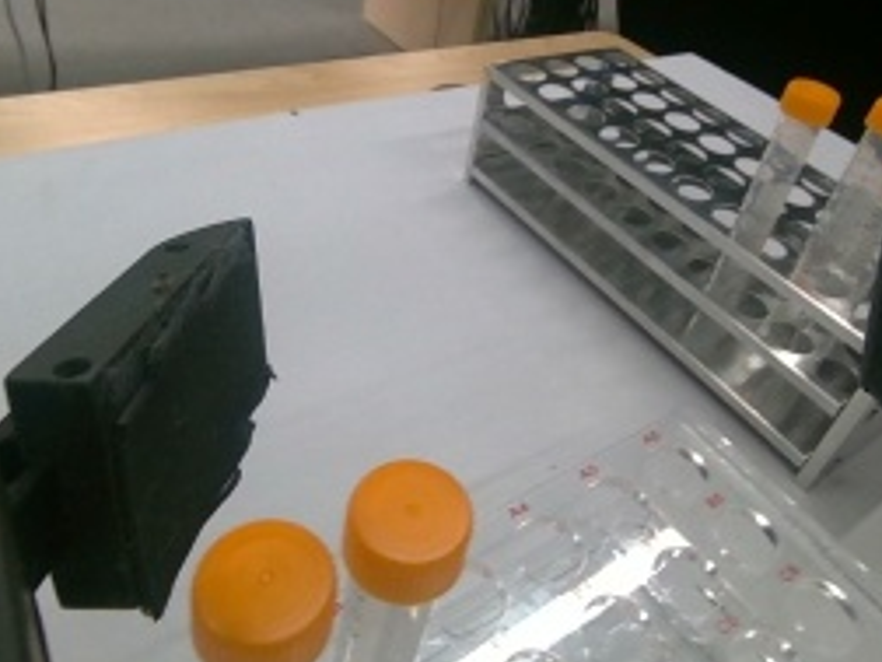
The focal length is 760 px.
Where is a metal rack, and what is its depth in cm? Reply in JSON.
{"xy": [617, 162], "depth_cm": 34.7}
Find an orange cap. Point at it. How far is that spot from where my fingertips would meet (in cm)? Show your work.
Where the fingertips would meet: at (553, 265), depth ≈ 11.2 cm
Orange cap: at (267, 572), depth ≈ 11.1 cm
Forward = object depth - fingertip depth = 11.1 - 11.2 = -0.1 cm
Right of the fingertips ≈ -4.2 cm
Down from the fingertips ≈ 4.5 cm
Distance = sqrt(forward^2 + right^2 + down^2) = sqrt((-0.1)^2 + (-4.2)^2 + 4.5^2) = 6.2 cm
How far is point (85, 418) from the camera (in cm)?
6.3
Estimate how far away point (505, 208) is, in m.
0.429
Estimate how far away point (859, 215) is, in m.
0.316
